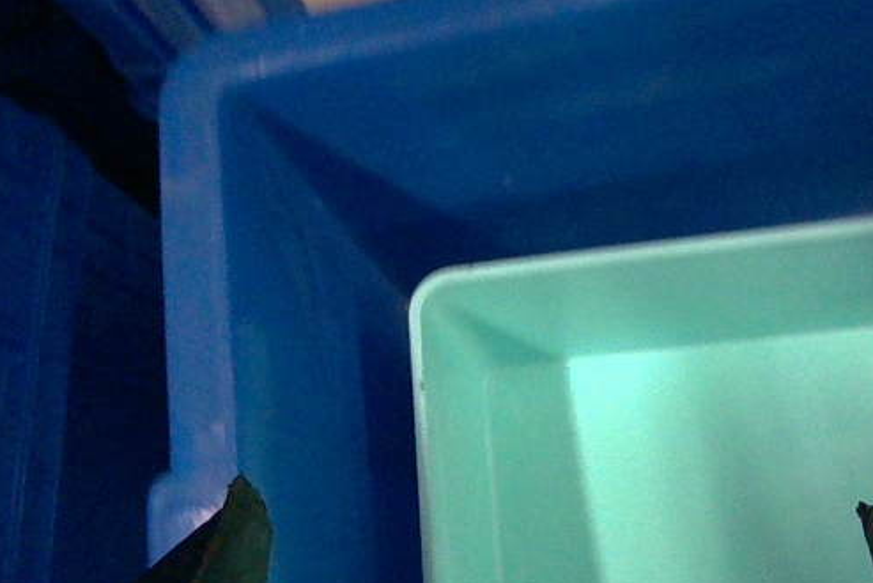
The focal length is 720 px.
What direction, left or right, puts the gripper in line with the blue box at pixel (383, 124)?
left

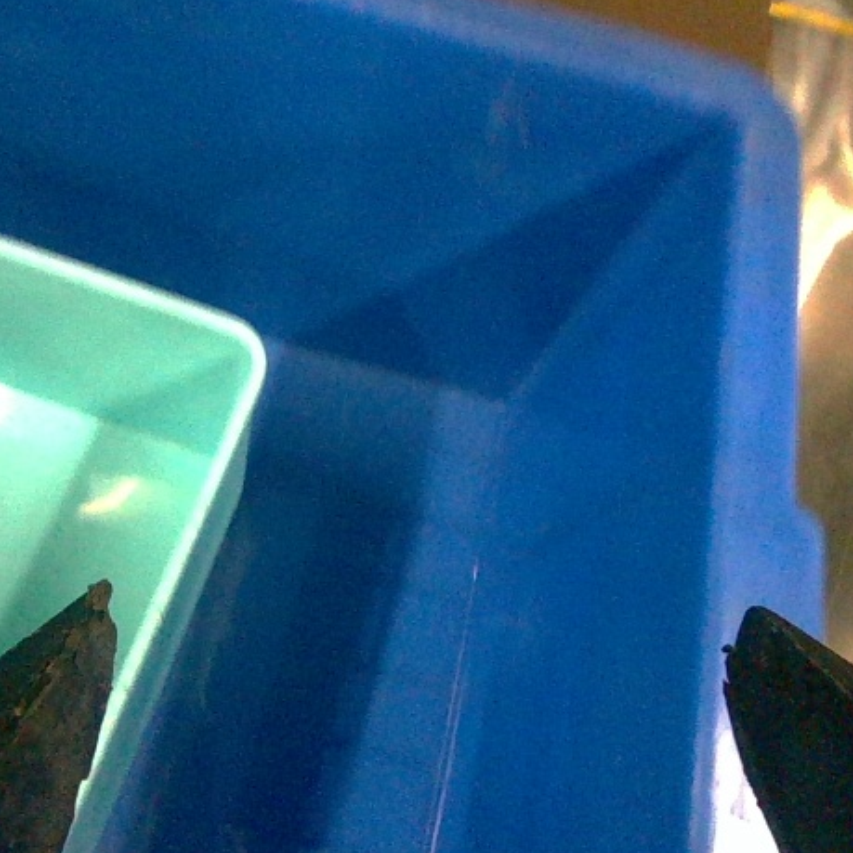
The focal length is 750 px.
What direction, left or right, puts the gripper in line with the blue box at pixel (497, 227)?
right

